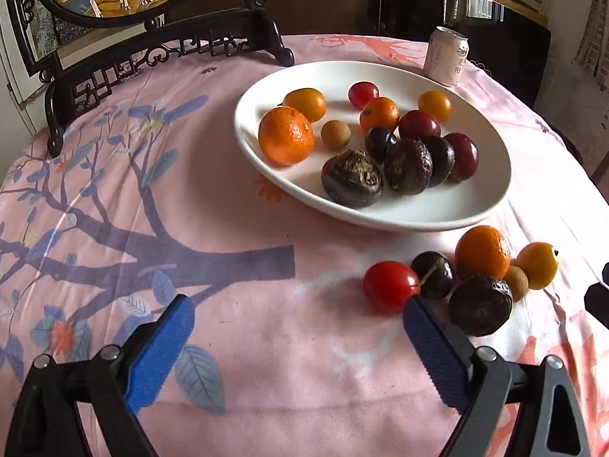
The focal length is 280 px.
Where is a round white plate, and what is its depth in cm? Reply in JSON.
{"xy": [447, 207], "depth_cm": 18.9}
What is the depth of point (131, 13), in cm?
24.9
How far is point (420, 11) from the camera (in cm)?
186.2
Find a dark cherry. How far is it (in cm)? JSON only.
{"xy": [440, 148], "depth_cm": 17.6}
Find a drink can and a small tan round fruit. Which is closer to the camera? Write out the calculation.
Drink can: at (447, 51), depth ≈ 31.0 cm
Small tan round fruit: at (336, 134), depth ≈ 21.3 cm
Comparison: 21.3 < 31.0
Answer: small tan round fruit
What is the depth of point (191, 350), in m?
0.134
